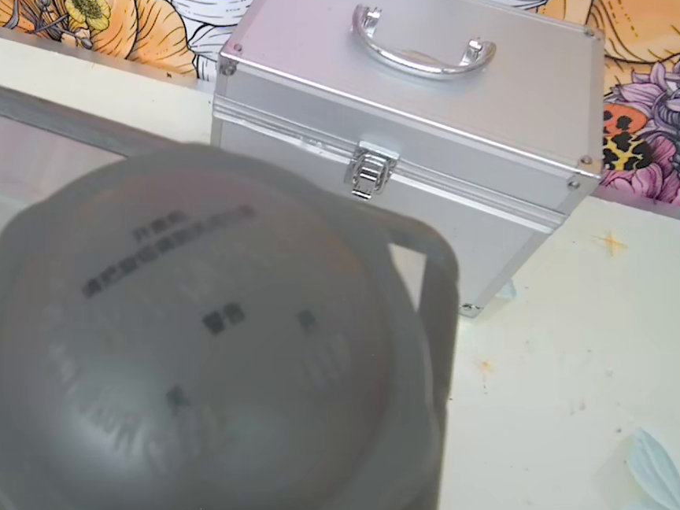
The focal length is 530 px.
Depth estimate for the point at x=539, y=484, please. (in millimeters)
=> 437
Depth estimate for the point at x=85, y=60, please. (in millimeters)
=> 563
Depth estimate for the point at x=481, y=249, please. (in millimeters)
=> 448
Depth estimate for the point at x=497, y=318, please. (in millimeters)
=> 510
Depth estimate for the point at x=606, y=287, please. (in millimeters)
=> 562
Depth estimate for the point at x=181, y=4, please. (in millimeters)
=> 549
